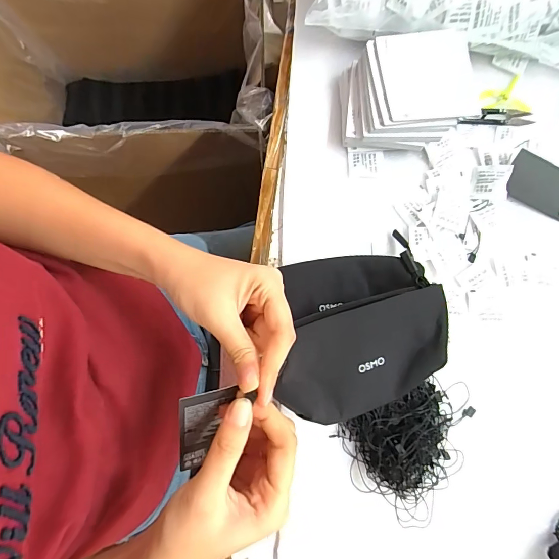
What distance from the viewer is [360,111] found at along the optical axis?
16.31 inches

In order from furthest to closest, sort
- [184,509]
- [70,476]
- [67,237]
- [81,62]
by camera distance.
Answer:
[81,62], [67,237], [70,476], [184,509]

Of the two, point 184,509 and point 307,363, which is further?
point 307,363

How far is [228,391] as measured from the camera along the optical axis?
9.06 inches

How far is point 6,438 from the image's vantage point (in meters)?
0.192

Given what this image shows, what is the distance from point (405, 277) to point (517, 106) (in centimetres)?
29.0

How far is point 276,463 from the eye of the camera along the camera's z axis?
22.1 centimetres

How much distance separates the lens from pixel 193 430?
24.2 cm

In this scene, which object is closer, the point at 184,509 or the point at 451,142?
the point at 184,509

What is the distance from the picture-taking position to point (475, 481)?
0.367 m

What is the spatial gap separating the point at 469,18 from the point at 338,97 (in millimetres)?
167

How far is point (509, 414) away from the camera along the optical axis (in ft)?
1.239

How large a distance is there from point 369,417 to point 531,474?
0.180 m

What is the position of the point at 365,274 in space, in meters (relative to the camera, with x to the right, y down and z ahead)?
(0.090, -0.005, 0.376)

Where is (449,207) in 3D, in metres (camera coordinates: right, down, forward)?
(0.194, -0.082, 0.411)

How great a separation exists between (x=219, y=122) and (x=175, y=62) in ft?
1.797

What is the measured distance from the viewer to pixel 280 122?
44.9 centimetres

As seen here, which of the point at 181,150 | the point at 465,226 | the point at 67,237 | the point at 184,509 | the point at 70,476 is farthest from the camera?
the point at 181,150

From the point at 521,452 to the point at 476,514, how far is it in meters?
0.077

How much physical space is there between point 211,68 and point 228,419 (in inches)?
43.22

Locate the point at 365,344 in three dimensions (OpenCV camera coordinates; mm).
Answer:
(78, 59, 325)

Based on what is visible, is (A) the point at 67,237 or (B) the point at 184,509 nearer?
(B) the point at 184,509

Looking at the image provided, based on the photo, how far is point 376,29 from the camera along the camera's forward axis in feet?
1.383
